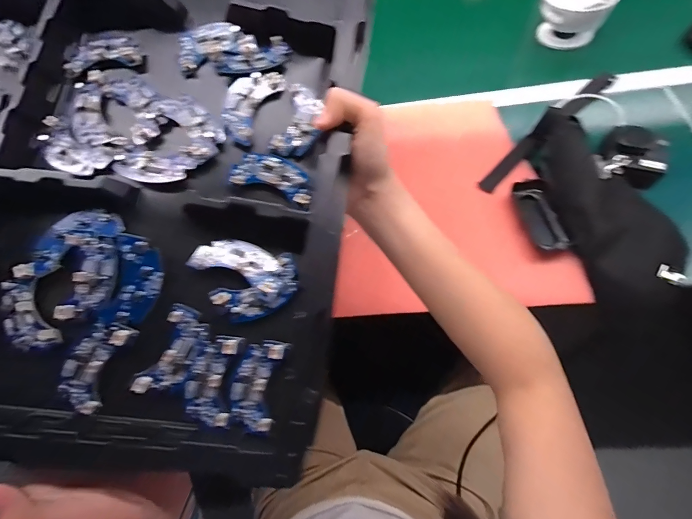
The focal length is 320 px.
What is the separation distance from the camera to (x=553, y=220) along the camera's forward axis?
44.1 cm

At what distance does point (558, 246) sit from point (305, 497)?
0.51 metres

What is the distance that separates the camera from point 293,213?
237 millimetres

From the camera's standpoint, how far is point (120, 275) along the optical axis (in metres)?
0.23

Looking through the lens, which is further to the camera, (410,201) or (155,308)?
(410,201)

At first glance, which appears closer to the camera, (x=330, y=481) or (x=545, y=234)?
(x=545, y=234)

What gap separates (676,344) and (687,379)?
101 mm

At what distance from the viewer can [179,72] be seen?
0.876 feet

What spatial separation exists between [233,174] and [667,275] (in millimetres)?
490

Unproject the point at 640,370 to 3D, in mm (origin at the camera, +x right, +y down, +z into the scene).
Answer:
(968, 363, 1068)

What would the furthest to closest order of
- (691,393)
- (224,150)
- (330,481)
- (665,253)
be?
(691,393) → (330,481) → (665,253) → (224,150)

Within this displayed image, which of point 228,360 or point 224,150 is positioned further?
point 224,150

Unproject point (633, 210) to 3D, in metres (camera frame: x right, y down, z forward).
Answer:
(0.364, -0.062, 0.412)

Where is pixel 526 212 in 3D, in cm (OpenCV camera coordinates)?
(25.5, -6.6, 46.0)

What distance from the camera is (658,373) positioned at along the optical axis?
3.345 feet

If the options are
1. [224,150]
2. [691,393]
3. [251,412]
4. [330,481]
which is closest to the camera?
[251,412]

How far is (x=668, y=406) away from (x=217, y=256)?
1.39 meters

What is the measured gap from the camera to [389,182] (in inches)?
10.79

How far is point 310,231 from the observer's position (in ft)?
0.80

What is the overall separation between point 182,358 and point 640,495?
58.82 inches

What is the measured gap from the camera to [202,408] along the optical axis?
0.753 ft

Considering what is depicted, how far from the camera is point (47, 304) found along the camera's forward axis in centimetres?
22.8

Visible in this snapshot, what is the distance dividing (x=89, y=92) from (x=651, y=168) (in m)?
0.66
